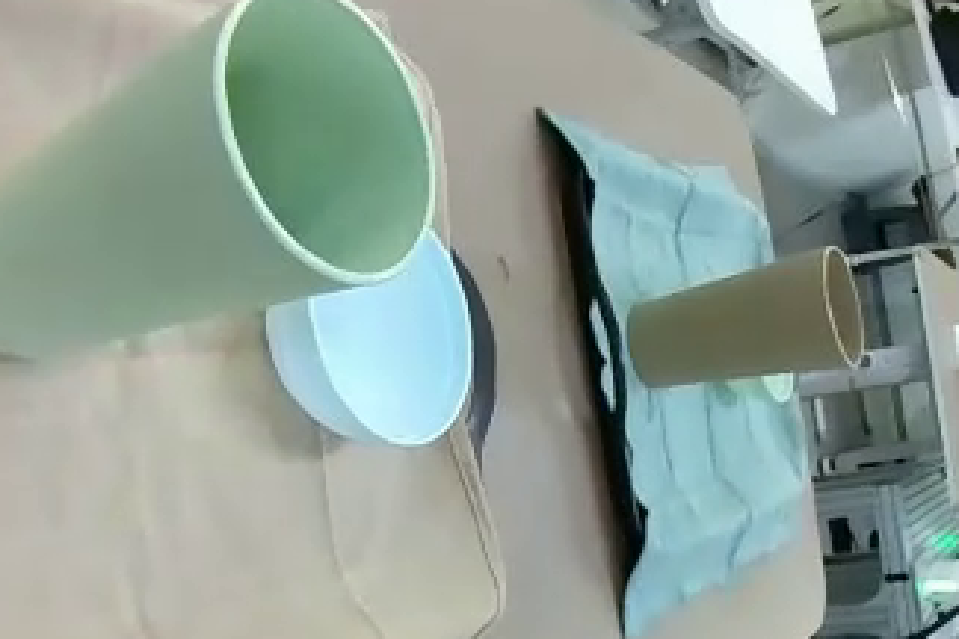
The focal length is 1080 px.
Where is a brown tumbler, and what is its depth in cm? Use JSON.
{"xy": [788, 315], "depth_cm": 70.9}
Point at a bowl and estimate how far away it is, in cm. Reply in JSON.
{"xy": [368, 359], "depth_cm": 45.1}
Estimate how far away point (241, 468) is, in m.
0.444
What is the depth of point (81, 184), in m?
0.273
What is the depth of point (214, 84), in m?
0.239
